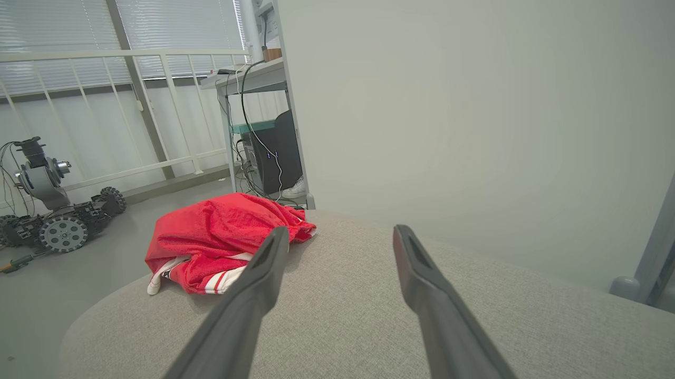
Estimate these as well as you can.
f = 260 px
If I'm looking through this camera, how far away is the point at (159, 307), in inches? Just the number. 14
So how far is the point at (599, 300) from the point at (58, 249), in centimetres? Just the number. 228
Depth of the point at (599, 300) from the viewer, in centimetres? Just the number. 26
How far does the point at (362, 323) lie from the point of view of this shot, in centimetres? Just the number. 27
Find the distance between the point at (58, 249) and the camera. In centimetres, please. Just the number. 147
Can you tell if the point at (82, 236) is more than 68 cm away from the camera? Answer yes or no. yes
